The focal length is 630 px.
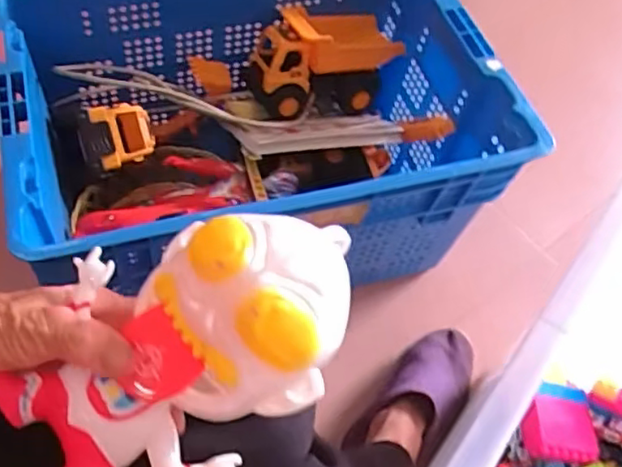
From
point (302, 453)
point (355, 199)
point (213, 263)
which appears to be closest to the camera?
point (213, 263)

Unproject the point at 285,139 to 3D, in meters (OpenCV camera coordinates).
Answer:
(-0.036, -0.129, 0.842)

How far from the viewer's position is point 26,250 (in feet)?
1.83

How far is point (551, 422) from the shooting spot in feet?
2.56

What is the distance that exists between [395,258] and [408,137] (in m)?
0.17

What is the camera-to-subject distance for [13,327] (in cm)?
30.8

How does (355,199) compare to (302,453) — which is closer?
(302,453)

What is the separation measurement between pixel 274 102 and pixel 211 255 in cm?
62.5

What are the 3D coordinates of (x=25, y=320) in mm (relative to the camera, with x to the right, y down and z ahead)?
(-144, 43, 306)

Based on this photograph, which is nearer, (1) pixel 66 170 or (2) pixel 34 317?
(2) pixel 34 317

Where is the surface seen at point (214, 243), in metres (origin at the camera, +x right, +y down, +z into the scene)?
(-0.049, 0.005, 0.314)

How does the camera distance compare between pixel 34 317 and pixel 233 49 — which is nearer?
pixel 34 317

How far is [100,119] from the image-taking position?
792mm

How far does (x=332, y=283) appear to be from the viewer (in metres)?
0.33

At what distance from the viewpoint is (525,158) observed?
71.6 centimetres

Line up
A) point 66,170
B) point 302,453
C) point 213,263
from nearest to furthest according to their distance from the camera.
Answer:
1. point 213,263
2. point 302,453
3. point 66,170

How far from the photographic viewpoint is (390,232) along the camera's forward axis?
80.0 cm

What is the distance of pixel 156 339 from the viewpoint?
0.31 metres

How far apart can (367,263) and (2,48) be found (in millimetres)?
528

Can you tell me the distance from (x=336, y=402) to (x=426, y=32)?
508mm

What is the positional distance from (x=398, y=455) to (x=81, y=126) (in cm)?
54.1

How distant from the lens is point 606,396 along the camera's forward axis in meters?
0.81

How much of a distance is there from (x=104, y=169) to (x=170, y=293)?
1.736ft
